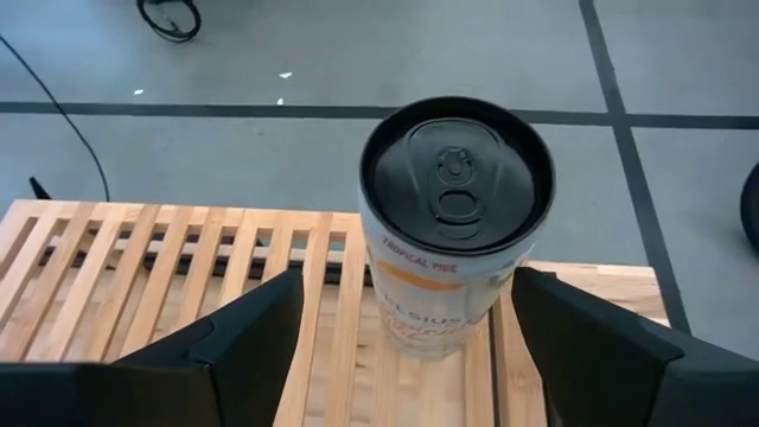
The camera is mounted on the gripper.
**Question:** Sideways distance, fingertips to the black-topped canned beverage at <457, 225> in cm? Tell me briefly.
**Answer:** Maybe 1.0 cm to the right.

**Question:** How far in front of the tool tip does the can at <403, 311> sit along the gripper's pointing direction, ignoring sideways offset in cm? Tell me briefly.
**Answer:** Around 1.9 cm forward.

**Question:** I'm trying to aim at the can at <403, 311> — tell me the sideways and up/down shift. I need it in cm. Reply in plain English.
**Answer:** 0.1 cm to the left and 2.3 cm down in the end effector's frame.

